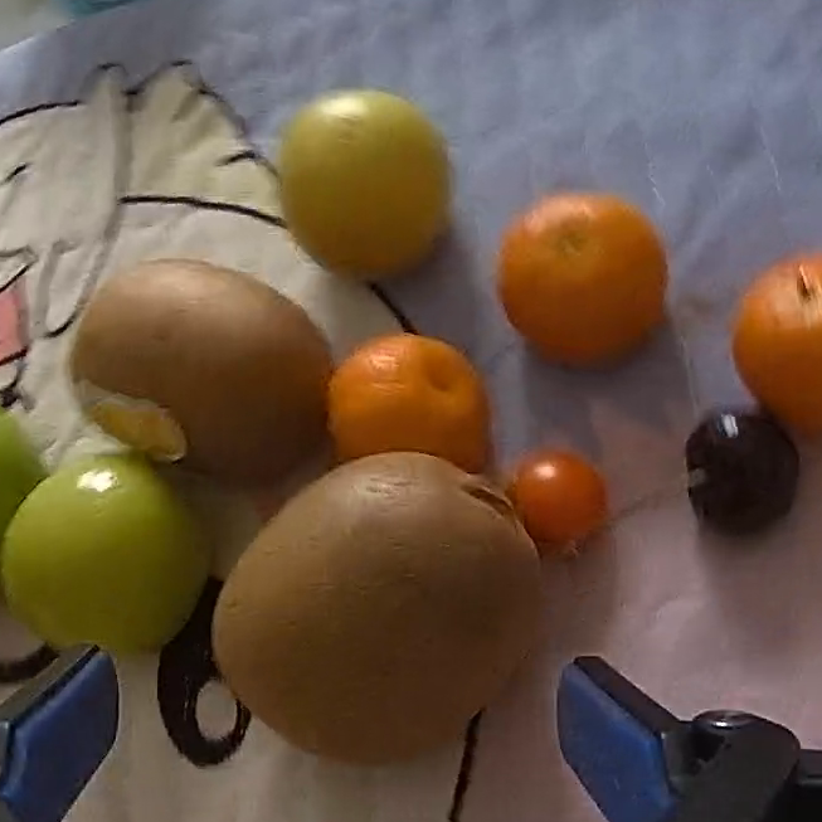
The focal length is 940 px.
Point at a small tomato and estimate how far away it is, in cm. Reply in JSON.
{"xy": [559, 497], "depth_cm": 19.4}
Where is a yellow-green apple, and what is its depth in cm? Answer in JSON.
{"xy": [366, 178], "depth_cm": 21.9}
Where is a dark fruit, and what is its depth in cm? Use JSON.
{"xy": [743, 467], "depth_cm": 18.0}
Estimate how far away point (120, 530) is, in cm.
20.6
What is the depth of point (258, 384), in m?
0.209
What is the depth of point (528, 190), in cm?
23.8
